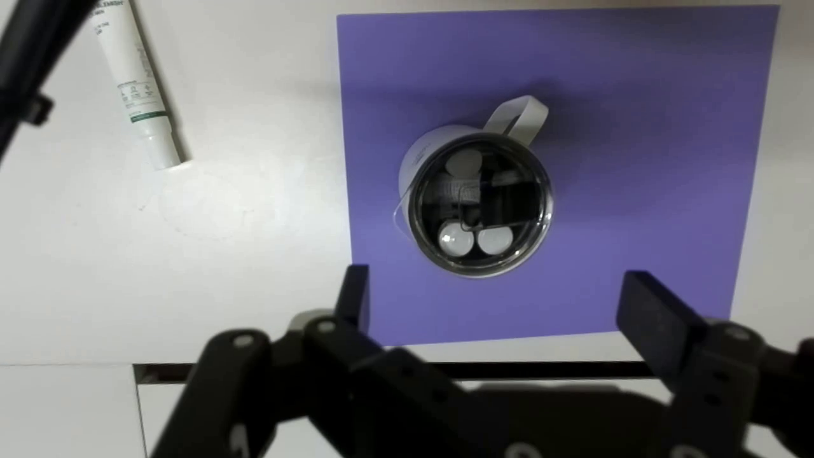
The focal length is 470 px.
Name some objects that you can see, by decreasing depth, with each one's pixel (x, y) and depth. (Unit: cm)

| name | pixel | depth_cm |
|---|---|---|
| purple paper sheet | [648, 145] | 37.2 |
| white tube | [113, 21] | 30.4 |
| white mug | [515, 123] | 28.1 |

